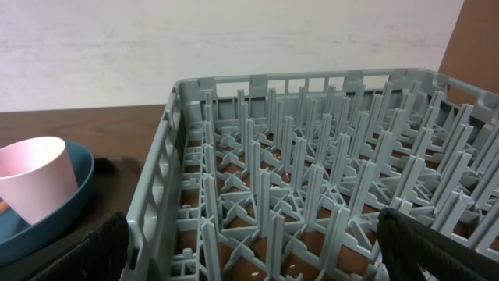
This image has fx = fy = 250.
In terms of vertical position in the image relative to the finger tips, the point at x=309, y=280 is further down.
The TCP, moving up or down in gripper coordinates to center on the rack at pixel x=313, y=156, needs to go 115 millimeters down.
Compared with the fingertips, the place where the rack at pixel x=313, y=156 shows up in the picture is higher.
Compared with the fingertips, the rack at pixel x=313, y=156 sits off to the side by 100 millimeters right.
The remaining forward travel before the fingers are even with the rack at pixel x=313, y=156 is 274 millimeters.
